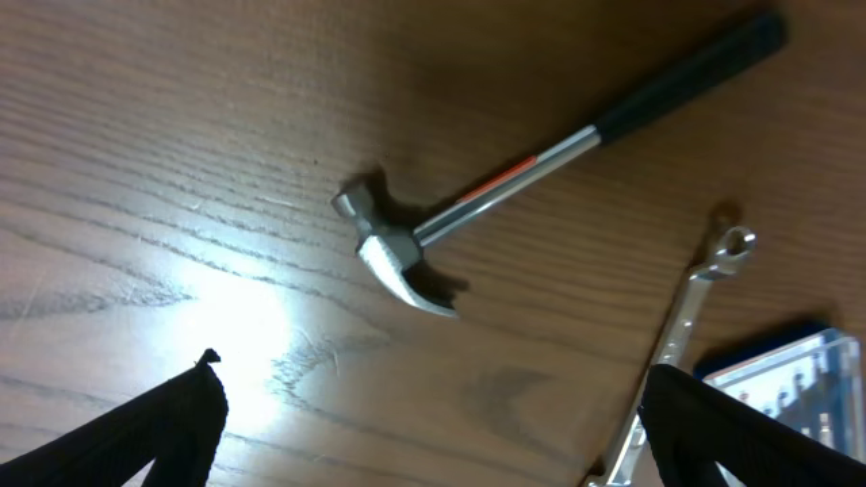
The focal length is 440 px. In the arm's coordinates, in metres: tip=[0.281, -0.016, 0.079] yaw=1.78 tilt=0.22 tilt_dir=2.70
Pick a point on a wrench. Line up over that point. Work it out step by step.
Wrench: pixel (688, 318)
Spot straight below the gripper: (401, 277)
Offset right in the image ≈ 0.136 m
Offset up in the image ≈ -0.028 m
Image right, in the arm's axes = (cos(yaw), sin(yaw)) = (cos(1.78), sin(1.78)) = (-0.208, 0.978)
Image up, in the arm's axes = (-sin(yaw), cos(yaw)) = (-0.978, -0.208)
Move = offset right · image right + offset up · image up = 0.136 · (-0.208, 0.978) + (-0.028) · (-0.978, -0.208) = (-0.001, 0.139) m
Goal = tip + move = (0.281, -0.016) + (-0.001, 0.139) = (0.280, 0.123) m
Distance to move = √((-0.001)² + 0.139²) = 0.139 m
Lined up before the move (within 0.02 m)? 0.139 ≥ 0.02, so no
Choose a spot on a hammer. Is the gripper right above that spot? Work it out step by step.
Hammer: pixel (466, 203)
Spot straight below the gripper: (401, 277)
Offset right in the image ≈ 0.026 m
Offset up in the image ≈ 0.028 m
Image right, in the arm's axes = (cos(yaw), sin(yaw)) = (cos(1.78), sin(1.78)) = (-0.208, 0.978)
Image up, in the arm's axes = (-sin(yaw), cos(yaw)) = (-0.978, -0.208)
Move = offset right · image right + offset up · image up = 0.026 · (-0.208, 0.978) + 0.028 · (-0.978, -0.208) = (-0.033, 0.020) m
Goal = tip + move = (0.281, -0.016) + (-0.033, 0.020) = (0.248, 0.004) m
Distance to move = √((-0.033)² + 0.020²) = 0.039 m
Lined up (within 0.02 m)? 0.039 ≥ 0.02, so no
